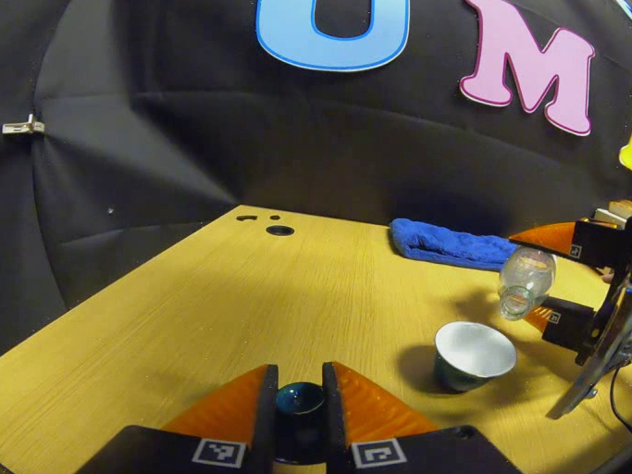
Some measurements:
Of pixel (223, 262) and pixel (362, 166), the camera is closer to pixel (223, 262).
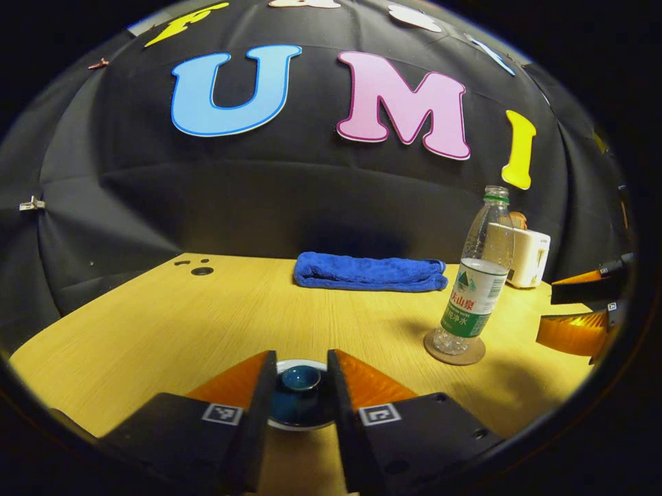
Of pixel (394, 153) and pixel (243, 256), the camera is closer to pixel (394, 153).
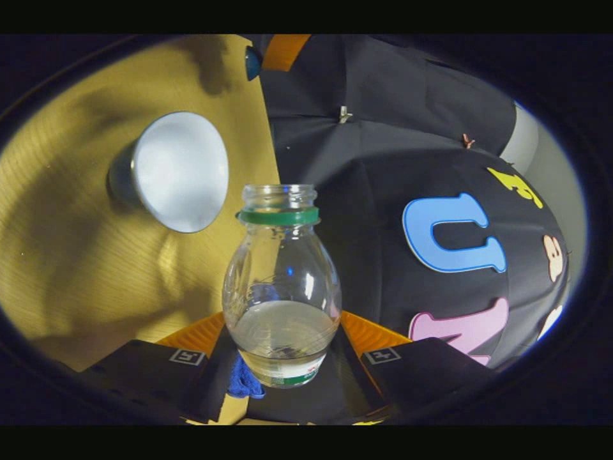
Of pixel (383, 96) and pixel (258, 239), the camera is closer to pixel (258, 239).
